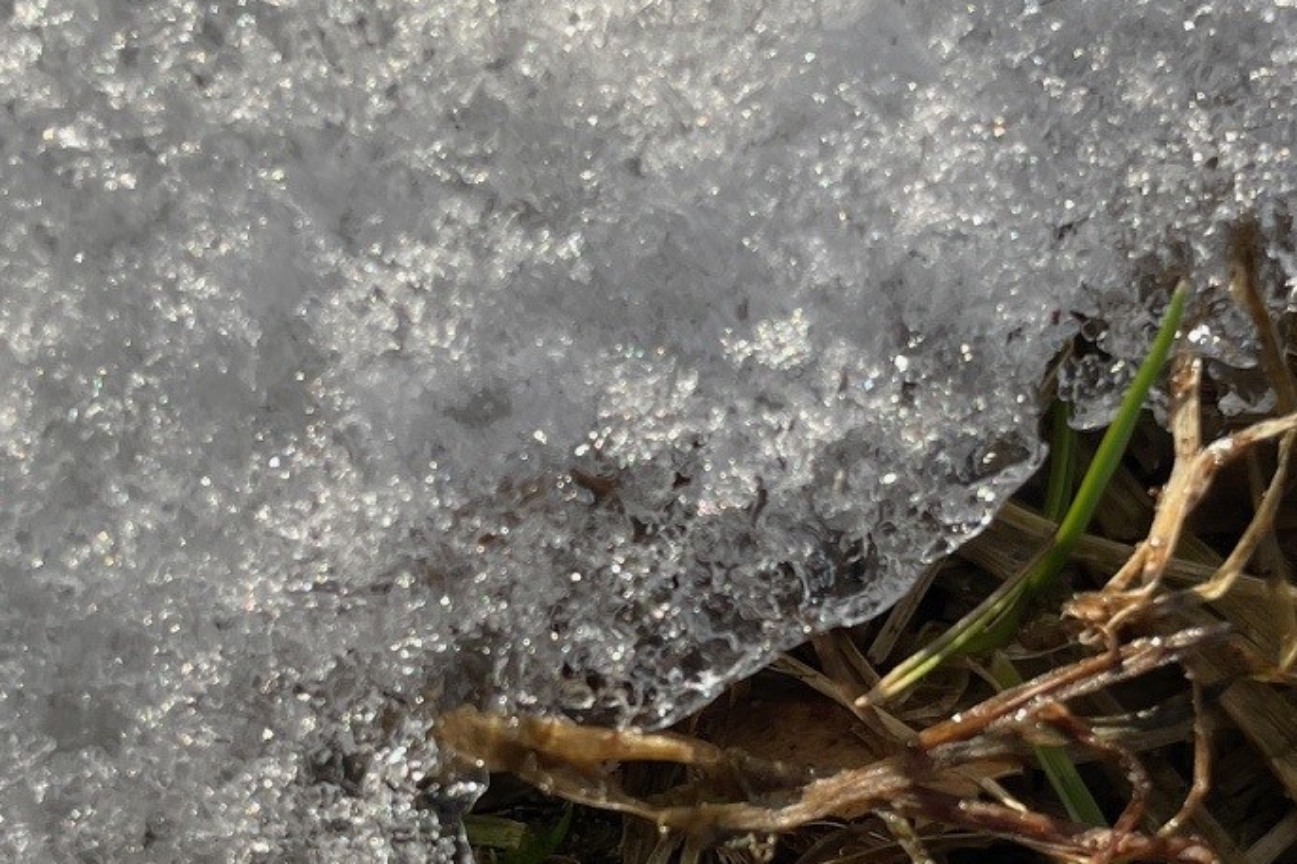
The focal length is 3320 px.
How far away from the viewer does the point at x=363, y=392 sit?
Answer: around 15.1 centimeters
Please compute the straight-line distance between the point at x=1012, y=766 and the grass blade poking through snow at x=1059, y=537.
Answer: around 1.1 centimeters
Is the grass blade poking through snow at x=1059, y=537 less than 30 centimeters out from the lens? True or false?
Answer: true
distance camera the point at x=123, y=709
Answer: around 15.1 centimeters
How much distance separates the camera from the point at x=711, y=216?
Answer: around 15.3 centimeters
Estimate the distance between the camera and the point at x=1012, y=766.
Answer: around 15.8 centimeters
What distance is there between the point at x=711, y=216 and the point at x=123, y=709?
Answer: around 3.5 centimeters
